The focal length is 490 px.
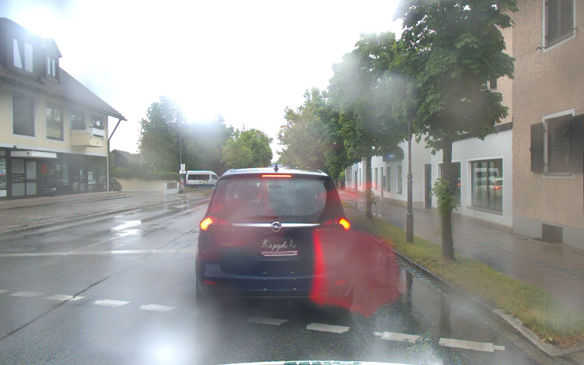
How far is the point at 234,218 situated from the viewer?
4.98 m

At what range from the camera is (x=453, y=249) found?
34.3ft

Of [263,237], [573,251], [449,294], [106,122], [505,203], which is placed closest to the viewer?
[263,237]

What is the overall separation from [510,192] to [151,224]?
11.8 meters

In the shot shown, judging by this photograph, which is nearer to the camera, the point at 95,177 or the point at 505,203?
the point at 505,203

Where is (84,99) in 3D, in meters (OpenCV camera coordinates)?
(-14.90, -5.35, 34.52)

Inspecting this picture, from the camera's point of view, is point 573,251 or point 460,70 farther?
point 573,251

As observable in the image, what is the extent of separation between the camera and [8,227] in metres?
16.2

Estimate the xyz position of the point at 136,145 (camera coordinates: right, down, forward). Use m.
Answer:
(-19.09, -3.86, 58.46)

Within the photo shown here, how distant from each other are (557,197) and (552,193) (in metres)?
0.19

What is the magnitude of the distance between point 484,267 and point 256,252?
464 centimetres

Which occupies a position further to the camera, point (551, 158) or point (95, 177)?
point (95, 177)

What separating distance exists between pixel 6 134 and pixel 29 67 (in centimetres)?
494

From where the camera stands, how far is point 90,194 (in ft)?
113

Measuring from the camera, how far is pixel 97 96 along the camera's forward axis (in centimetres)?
4049

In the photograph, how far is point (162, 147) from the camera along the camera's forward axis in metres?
55.4

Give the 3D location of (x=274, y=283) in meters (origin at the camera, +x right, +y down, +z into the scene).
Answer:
(-0.23, 1.00, 4.92)

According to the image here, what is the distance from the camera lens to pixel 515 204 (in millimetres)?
13585

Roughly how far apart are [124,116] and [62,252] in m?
31.3

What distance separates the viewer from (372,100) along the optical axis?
1598cm

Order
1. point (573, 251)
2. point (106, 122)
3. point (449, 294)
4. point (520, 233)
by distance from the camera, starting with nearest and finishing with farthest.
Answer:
point (449, 294)
point (573, 251)
point (520, 233)
point (106, 122)

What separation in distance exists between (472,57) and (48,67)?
1253 inches

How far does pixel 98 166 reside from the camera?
3729 centimetres
